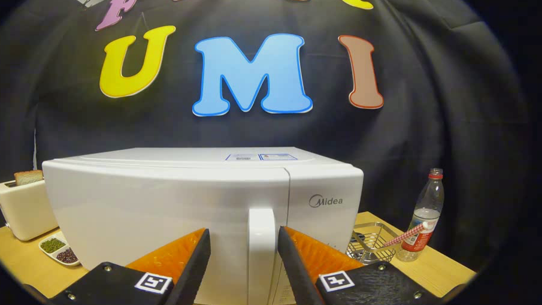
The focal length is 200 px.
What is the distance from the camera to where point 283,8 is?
50.9 cm

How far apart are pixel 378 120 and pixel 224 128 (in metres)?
0.473

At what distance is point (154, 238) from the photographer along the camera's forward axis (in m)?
0.144

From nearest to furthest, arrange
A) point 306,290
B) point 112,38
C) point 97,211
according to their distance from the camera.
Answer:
point 306,290 < point 97,211 < point 112,38

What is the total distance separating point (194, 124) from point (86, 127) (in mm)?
439

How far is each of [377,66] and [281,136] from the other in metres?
0.452

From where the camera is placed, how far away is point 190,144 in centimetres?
50.3

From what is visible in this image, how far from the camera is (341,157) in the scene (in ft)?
1.807

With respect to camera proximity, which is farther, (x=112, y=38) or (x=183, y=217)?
(x=112, y=38)

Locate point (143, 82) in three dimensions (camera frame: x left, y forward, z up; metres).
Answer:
(0.384, 0.474, 0.252)

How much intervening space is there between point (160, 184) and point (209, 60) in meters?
0.491

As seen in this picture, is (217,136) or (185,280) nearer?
(185,280)

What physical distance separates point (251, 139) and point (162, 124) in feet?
0.856

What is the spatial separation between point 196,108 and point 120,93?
0.954 ft

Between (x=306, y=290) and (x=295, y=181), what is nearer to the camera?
(x=306, y=290)

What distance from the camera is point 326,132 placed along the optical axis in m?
0.537

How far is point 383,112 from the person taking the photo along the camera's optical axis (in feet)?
1.816

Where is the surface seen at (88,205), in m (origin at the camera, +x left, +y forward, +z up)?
(0.189, 0.132, -0.065)

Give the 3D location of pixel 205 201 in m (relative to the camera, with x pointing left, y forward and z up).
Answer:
(0.052, 0.147, -0.046)

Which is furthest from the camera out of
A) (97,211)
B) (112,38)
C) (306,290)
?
(112,38)

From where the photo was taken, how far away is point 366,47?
534 millimetres

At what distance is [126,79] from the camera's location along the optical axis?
0.466 m

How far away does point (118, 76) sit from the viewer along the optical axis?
461 mm
